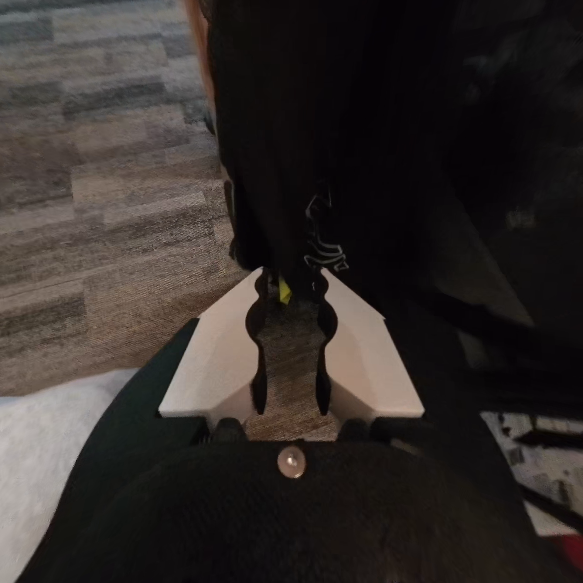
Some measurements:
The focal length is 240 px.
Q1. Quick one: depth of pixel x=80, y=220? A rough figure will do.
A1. 96 centimetres

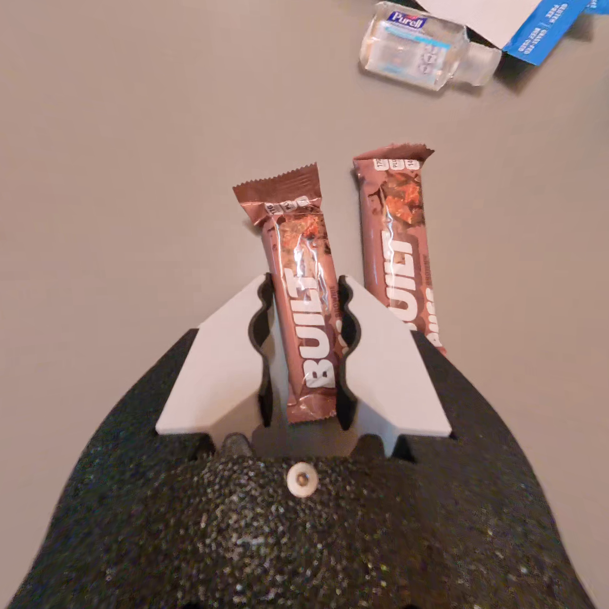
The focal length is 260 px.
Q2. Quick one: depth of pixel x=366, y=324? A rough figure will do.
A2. 10 centimetres

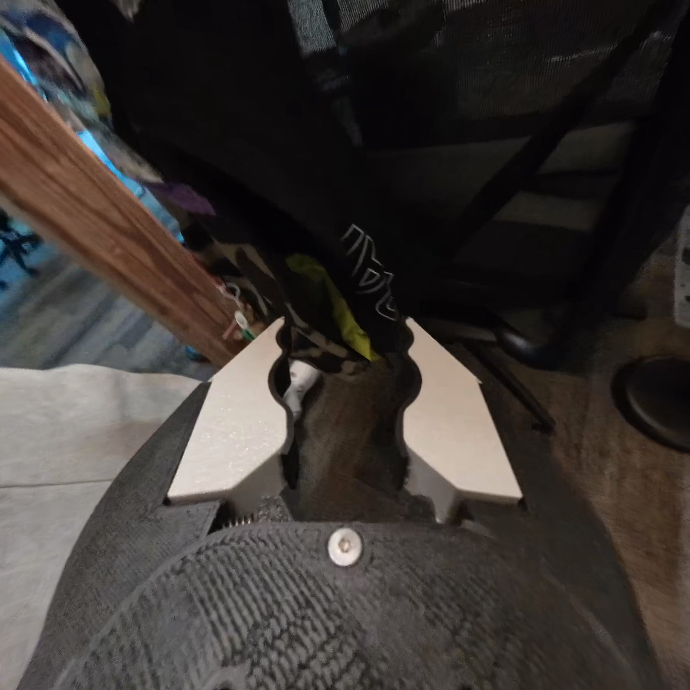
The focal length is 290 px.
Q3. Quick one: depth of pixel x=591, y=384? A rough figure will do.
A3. 77 centimetres

